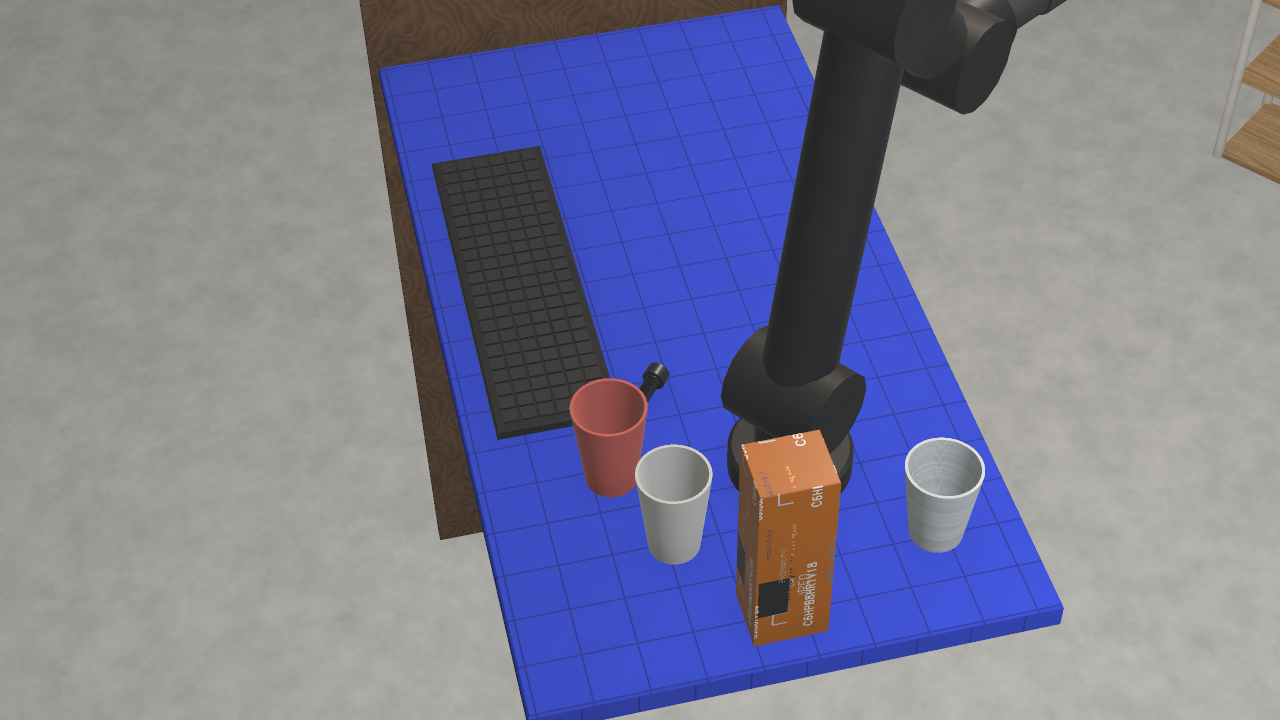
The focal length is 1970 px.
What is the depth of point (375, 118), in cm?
386.9
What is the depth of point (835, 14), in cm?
163.0
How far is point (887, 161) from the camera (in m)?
3.754
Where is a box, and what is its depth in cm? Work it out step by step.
Location: (786, 536)
Edges: (738, 536), (835, 539)
Size in pixels = √((835 - 738)² + (539 - 536)²) = 97 px
Real size ≈ 9.0 cm
Depth = focal length × real size / size in pixels = 1970 × 9.0 / 97 = 182.8 cm
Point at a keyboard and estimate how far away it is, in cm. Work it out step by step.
Location: (519, 288)
Edges: (465, 303), (579, 276)
Size in pixels = √((579 - 465)² + (303 - 276)²) = 117 px
Real size ≈ 12.9 cm
Depth = focal length × real size / size in pixels = 1970 × 12.9 / 117 = 217.2 cm
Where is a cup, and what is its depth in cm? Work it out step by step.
Location: (674, 484)
Edges: (673, 445), (673, 563)
Size in pixels = 563 - 445 = 118 px
Real size ≈ 11.6 cm
Depth = focal length × real size / size in pixels = 1970 × 11.6 / 118 = 193.7 cm
